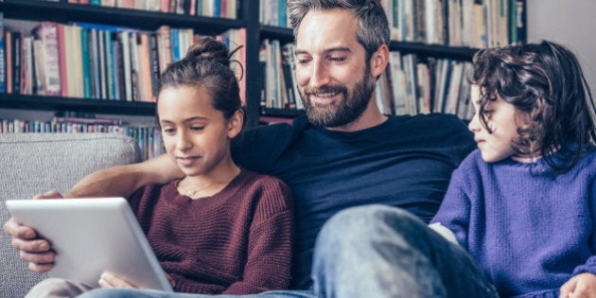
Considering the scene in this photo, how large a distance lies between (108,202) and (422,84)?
6.44 ft

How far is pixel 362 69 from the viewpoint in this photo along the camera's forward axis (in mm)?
1747

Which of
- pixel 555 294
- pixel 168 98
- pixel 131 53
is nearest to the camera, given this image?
pixel 555 294

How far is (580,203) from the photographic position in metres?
1.23

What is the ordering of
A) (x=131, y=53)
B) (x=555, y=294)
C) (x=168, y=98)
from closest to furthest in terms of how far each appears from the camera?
(x=555, y=294), (x=168, y=98), (x=131, y=53)

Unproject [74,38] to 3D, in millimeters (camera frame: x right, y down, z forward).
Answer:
(-724, -358, 2508)

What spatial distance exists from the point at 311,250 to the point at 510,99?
1.56 ft

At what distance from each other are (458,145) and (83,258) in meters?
0.81

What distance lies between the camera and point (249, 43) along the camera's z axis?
2637mm

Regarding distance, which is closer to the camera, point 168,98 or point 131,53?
point 168,98

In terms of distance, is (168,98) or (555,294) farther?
(168,98)

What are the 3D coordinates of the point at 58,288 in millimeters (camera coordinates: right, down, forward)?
(-406, 235, 1312)

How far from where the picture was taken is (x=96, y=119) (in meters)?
2.58

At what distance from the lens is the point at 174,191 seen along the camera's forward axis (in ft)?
5.31

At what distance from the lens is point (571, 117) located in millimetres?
1322

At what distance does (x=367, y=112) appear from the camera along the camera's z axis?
173 centimetres

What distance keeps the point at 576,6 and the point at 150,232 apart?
2129 mm

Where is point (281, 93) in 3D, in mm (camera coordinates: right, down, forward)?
(-58, -196, 2717)

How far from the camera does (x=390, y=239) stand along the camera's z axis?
0.83 m

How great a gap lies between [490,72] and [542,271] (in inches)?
14.0

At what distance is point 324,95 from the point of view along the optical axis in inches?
66.6

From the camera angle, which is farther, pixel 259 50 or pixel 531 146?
pixel 259 50

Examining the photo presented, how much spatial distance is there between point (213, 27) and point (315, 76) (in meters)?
1.11
